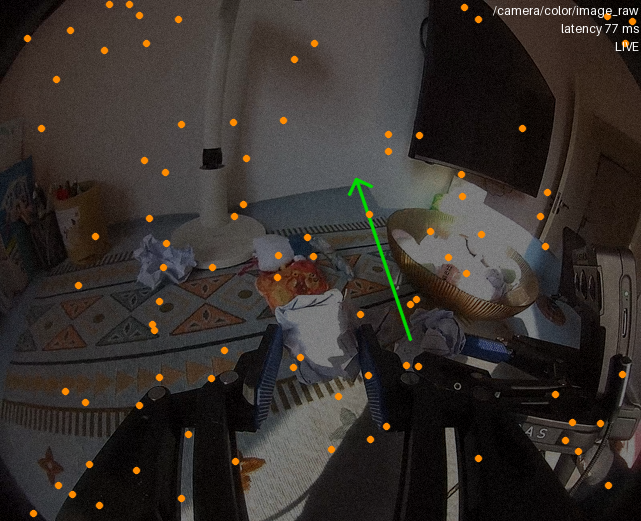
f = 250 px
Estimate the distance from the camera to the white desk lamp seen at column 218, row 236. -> 35.6 centimeters or so.
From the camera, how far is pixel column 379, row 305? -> Roughly 30.2 centimeters from the viewpoint.
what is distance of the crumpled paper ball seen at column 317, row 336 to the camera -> The depth is 11.5 centimeters.
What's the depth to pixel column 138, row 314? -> 22.8 centimeters from the camera.
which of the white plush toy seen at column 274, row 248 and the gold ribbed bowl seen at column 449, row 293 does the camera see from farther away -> I think the white plush toy.
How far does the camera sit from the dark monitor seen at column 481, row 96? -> About 38.4 centimeters from the camera.
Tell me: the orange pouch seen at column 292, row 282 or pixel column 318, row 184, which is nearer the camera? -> the orange pouch seen at column 292, row 282
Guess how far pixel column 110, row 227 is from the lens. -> Roughly 34.4 centimeters.
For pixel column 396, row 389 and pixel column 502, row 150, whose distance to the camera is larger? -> Pixel column 502, row 150 is more distant.
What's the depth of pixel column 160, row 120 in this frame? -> Pixel column 160, row 120 sits about 29.5 centimeters away.
